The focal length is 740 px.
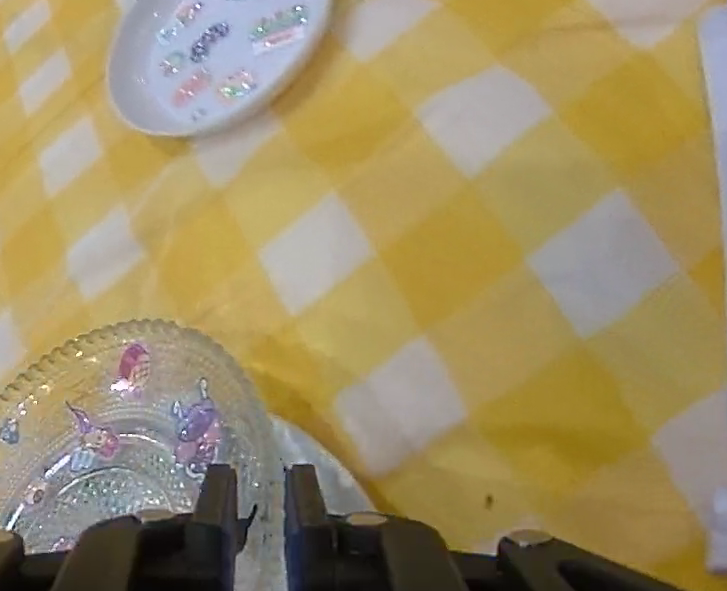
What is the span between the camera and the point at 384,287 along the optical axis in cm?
20.6

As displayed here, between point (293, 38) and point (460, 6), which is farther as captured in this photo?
point (293, 38)

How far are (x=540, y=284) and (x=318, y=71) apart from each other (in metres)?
0.106

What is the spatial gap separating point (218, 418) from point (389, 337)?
0.186ft

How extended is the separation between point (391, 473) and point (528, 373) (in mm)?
43

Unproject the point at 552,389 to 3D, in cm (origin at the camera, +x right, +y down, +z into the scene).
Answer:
(4.6, 2.2, 17.8)

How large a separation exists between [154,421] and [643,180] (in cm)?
13.6

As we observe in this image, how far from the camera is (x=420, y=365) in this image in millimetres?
194

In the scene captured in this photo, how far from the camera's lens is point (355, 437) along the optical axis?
195 millimetres

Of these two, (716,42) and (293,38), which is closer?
(716,42)

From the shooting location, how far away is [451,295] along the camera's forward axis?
0.197 m

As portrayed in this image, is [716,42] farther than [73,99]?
No

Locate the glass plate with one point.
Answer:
(112, 422)

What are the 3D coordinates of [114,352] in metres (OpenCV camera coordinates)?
(-0.060, 0.014, 0.175)

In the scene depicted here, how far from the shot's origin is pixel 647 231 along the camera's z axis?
17.9 centimetres

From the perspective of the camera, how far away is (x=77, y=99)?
295 mm

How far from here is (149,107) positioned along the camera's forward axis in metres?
0.264

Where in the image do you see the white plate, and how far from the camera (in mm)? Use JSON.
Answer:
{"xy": [223, 29], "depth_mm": 265}

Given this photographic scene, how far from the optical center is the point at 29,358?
0.842 ft
